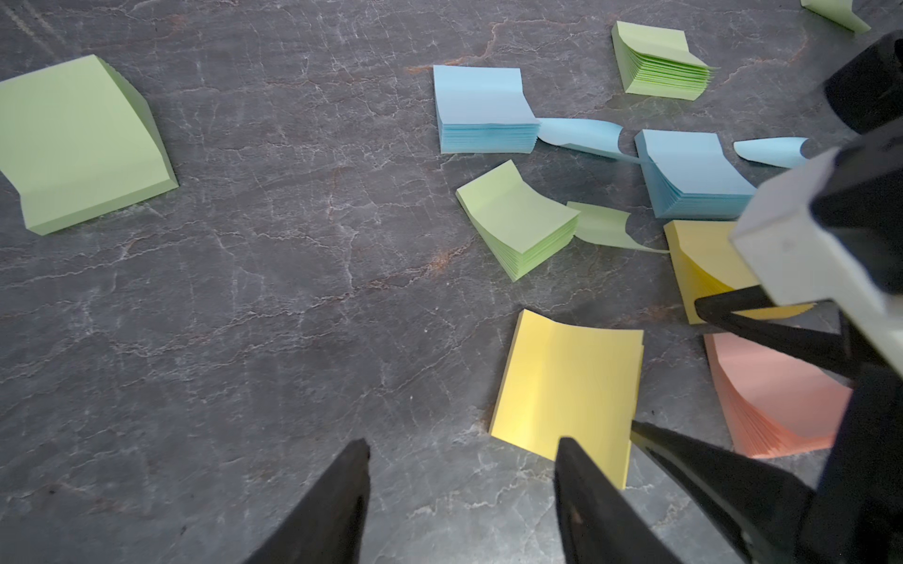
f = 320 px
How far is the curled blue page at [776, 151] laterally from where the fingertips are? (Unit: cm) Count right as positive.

30.3

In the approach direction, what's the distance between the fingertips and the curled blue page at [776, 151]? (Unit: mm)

255

